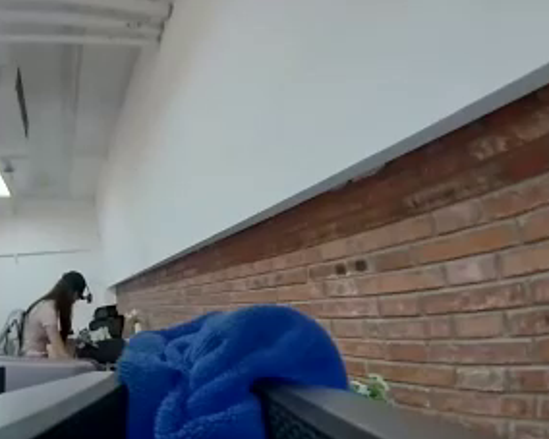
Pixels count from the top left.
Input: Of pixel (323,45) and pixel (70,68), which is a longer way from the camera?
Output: pixel (70,68)
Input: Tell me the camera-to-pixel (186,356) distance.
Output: 0.09 m
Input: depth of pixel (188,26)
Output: 1.31 m
